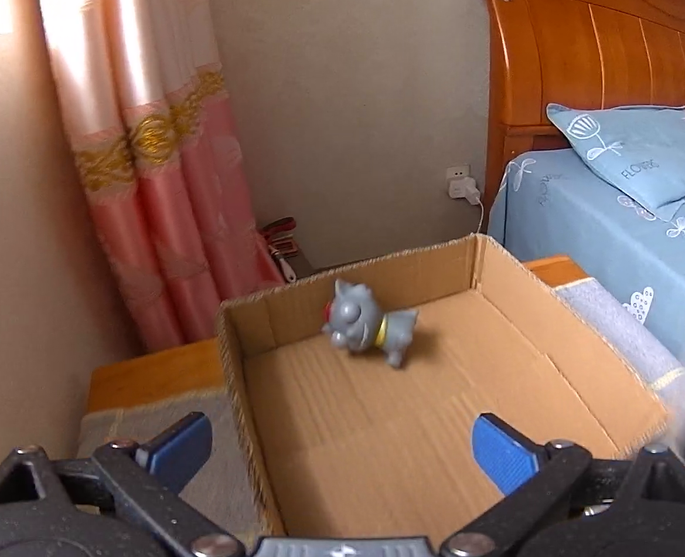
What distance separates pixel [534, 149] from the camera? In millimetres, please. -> 1097 millimetres
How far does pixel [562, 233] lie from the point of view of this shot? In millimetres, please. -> 924 millimetres
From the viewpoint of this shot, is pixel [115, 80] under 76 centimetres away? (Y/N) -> Y
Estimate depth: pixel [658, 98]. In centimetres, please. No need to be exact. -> 110 centimetres
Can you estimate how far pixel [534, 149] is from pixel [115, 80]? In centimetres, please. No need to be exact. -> 106 centimetres
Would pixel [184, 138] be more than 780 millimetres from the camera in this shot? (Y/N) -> N
